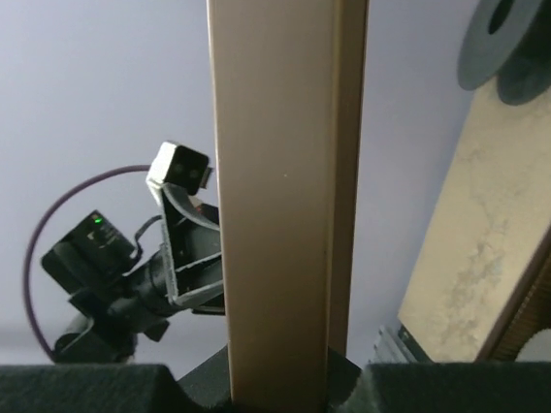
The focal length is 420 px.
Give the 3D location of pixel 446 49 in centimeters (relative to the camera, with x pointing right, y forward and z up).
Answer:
(28.5, 69.7, 26.1)

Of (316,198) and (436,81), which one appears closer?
(316,198)

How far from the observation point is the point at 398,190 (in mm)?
724

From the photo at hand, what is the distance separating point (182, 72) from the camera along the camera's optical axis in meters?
0.700

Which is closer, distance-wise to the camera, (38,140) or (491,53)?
(491,53)

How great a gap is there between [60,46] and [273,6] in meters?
0.768

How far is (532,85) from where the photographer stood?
0.512 meters

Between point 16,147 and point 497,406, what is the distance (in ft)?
2.726

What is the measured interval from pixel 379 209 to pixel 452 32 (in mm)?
317

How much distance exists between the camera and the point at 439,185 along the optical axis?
724 millimetres

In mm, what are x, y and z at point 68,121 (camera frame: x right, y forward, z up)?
(-346, 711, 142)

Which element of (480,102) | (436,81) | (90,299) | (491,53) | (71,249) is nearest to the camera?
(71,249)

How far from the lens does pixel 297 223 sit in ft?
0.208

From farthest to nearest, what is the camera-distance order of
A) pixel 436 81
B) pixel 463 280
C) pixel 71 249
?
1. pixel 436 81
2. pixel 463 280
3. pixel 71 249

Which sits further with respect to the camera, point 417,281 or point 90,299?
point 417,281

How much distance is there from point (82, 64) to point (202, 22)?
20.8 centimetres

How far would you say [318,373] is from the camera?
7.1 centimetres

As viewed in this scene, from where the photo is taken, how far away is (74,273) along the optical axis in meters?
0.372

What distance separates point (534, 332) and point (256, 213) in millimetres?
372

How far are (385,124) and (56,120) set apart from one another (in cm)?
55.2

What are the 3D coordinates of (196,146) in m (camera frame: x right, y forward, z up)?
(-0.132, 0.713, 0.100)

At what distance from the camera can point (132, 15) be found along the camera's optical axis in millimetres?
689

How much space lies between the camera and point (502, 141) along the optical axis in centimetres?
55.1
